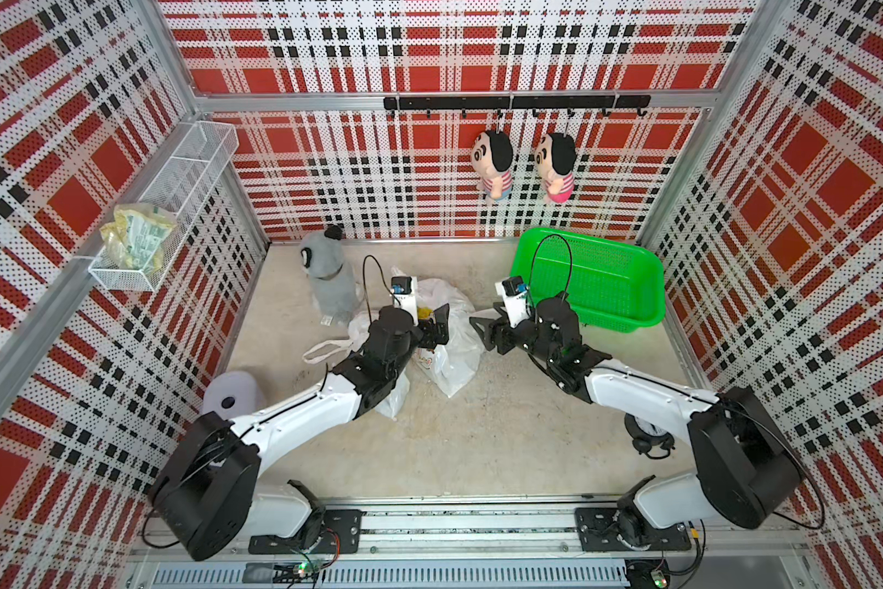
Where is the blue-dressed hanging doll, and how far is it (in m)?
(492, 150), 0.928 m
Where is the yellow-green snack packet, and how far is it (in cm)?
(135, 236), 63.8 cm
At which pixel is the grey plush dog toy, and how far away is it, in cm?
(333, 287), 100.7 cm
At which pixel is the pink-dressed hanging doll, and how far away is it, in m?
(555, 156), 0.940 m
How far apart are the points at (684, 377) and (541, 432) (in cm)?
38.9
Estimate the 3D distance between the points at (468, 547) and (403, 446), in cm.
22.2
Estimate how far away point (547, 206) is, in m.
1.211
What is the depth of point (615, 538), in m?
0.736
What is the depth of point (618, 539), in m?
0.735
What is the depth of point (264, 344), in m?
1.026
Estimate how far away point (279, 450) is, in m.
0.479
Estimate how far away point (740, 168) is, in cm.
88.7
